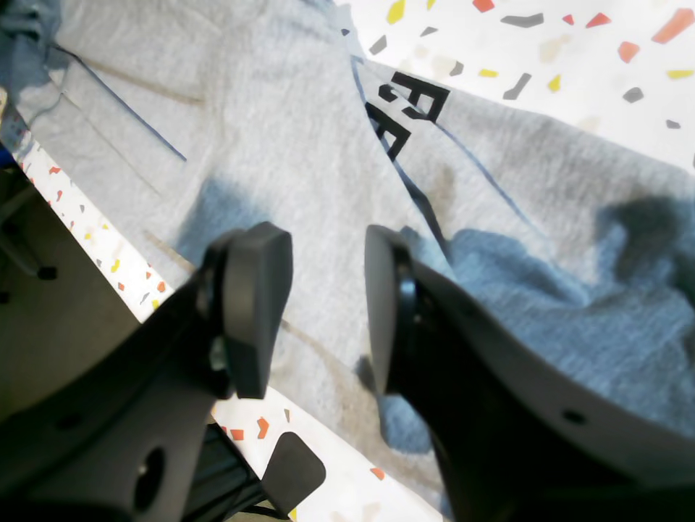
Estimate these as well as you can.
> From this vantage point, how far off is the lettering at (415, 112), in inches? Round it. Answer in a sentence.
The lettering at (415, 112) lies at roughly 9in from the camera.
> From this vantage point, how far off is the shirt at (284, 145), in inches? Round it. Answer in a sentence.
The shirt at (284, 145) lies at roughly 10in from the camera.
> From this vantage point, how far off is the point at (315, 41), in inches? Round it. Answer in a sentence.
The point at (315, 41) lies at roughly 10in from the camera.
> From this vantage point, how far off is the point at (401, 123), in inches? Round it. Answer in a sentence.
The point at (401, 123) lies at roughly 9in from the camera.
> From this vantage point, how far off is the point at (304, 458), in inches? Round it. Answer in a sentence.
The point at (304, 458) lies at roughly 9in from the camera.
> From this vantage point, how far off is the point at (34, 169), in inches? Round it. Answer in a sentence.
The point at (34, 169) lies at roughly 14in from the camera.
